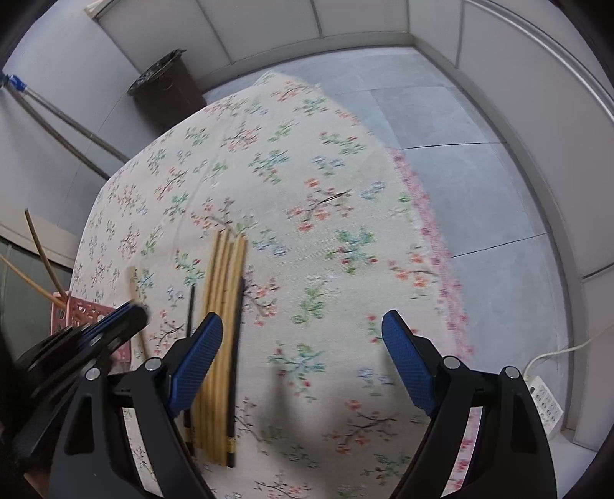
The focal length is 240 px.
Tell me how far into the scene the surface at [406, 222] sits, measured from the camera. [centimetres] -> It's about 19cm away.
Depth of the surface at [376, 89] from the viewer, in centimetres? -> Close to 62cm.
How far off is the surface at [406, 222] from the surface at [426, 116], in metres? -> roughly 0.59m
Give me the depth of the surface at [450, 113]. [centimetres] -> It's roughly 53cm from the lens.
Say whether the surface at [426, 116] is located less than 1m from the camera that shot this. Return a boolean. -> true
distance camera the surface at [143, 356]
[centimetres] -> I'd say 22cm.
